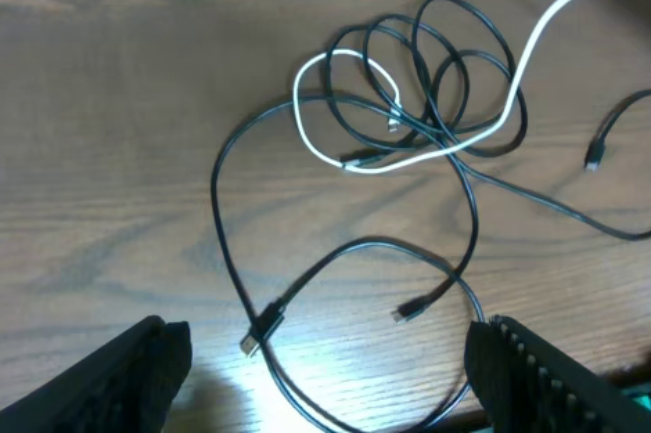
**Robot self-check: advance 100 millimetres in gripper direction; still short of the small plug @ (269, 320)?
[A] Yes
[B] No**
A

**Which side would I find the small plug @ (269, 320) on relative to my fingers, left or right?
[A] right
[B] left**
B

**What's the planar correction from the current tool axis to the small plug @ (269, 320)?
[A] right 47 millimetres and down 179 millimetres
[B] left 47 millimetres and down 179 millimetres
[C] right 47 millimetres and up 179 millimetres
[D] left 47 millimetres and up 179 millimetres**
B

